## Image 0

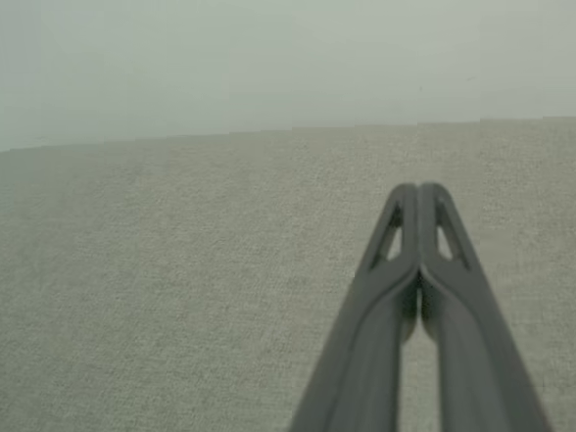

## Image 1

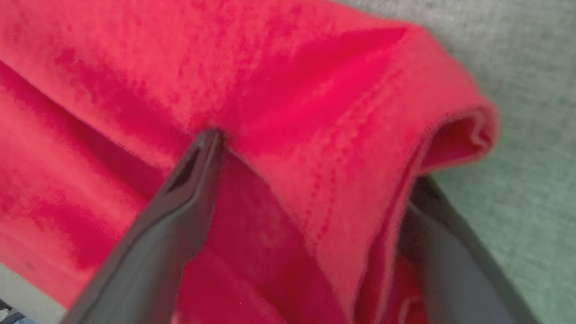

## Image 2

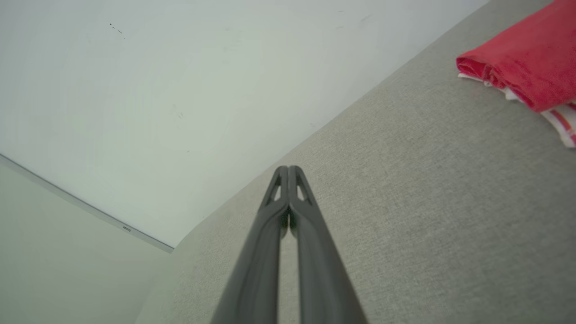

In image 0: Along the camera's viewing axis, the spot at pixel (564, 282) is 24.6 cm out.
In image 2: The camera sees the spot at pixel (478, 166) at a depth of 17.7 cm.
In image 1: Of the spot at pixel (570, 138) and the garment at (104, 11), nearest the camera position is the spot at pixel (570, 138).
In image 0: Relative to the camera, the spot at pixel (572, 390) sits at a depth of 20.0 cm.
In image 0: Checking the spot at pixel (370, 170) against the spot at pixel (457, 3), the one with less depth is the spot at pixel (370, 170).
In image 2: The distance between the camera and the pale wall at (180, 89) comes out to 64.9 cm.
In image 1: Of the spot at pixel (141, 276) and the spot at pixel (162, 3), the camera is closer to the spot at pixel (141, 276).
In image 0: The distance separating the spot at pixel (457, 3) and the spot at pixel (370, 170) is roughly 31.5 cm.
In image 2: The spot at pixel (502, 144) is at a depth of 17.2 cm.
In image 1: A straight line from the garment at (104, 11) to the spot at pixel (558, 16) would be 10.6 cm long.
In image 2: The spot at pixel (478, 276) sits 13.7 cm from the camera.
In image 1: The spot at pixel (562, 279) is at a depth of 8.1 cm.
